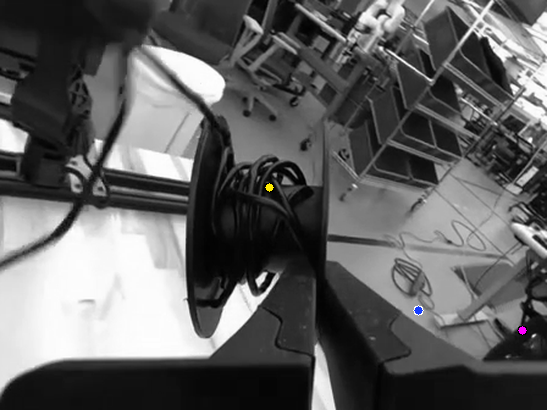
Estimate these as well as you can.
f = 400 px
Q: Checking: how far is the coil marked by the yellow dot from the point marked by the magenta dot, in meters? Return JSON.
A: {"value_m": 2.74}
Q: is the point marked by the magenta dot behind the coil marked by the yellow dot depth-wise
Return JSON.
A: {"value": true}
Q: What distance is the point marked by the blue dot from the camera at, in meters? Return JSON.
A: {"value_m": 2.49}
